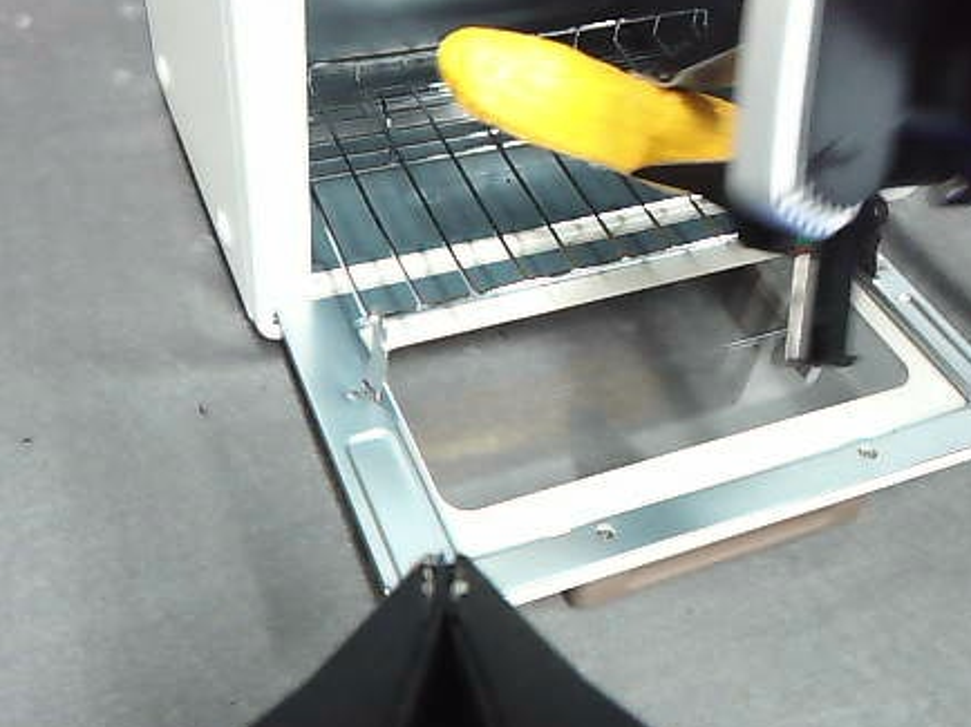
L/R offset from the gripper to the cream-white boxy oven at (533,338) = right: 43 millimetres
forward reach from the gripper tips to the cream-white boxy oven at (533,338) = 368 millimetres
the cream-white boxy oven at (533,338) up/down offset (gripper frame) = down: 82 millimetres
